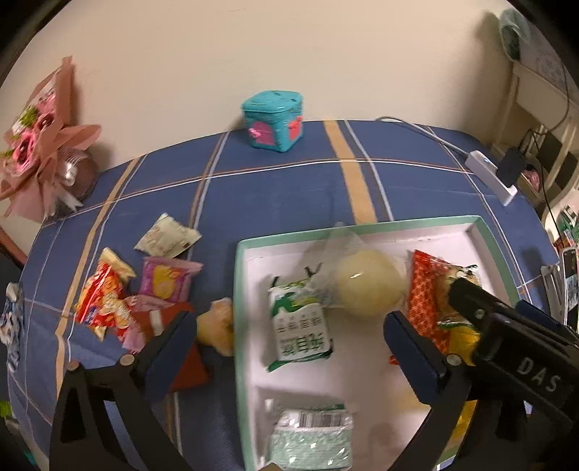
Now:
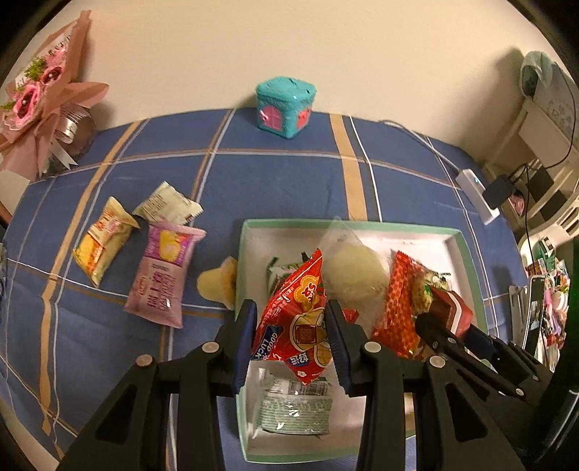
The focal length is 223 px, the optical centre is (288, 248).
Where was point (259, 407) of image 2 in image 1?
[268, 441]
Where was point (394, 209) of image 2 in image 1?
[405, 205]
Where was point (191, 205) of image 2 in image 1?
[188, 233]
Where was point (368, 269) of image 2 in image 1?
[381, 275]
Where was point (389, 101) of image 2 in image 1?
[381, 96]
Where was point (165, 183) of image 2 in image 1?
[163, 214]
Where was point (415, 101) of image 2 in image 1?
[407, 91]
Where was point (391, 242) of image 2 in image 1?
[407, 242]
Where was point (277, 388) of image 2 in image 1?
[286, 421]
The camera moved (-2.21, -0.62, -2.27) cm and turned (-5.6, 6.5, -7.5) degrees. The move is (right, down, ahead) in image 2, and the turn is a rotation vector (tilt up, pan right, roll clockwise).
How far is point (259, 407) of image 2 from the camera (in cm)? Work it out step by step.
In image 1: (268, 441)
Lens distortion: too large to triangulate
Depth: about 14.8 cm
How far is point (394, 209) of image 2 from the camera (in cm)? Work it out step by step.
In image 1: (405, 205)
Lens distortion: too large to triangulate
Depth: about 28.3 cm
